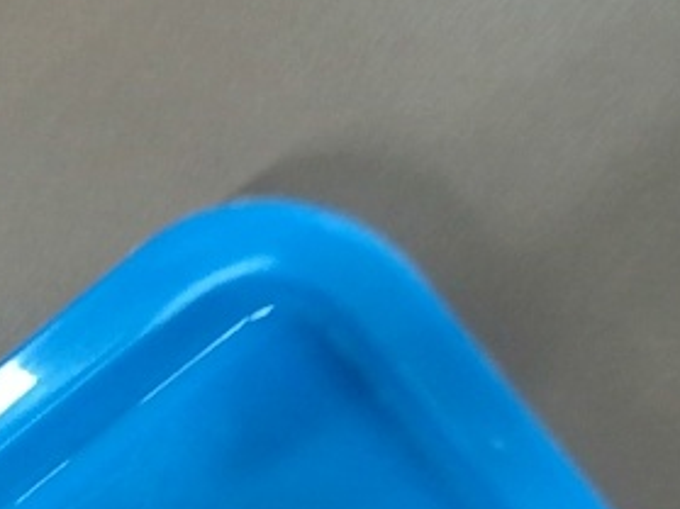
[request] I'd like the distance from the camera to the surface at (656, 266).
[A] 310 mm
[B] 204 mm
[C] 714 mm
[D] 471 mm
[reply] B
[request] distance camera the surface at (257, 378)
[A] 336 mm
[B] 206 mm
[reply] B
[request] how far away is the surface at (439, 191) from the surface at (257, 378)
[A] 20 mm
[B] 12 mm
[C] 34 mm
[D] 57 mm
[reply] D
[request] Does the gap between the lens and the surface at (510, 57) exceed 470 mm?
[A] No
[B] Yes
[reply] A
